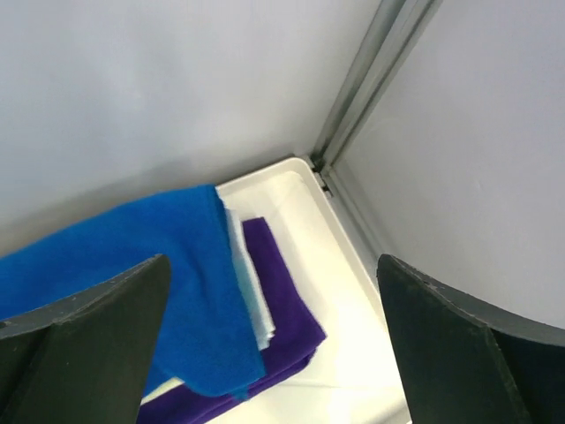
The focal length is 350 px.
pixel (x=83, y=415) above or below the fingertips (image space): Below.
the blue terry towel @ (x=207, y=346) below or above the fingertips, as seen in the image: Below.
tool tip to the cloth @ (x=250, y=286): 138 millimeters.
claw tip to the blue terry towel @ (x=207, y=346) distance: 129 millimeters.
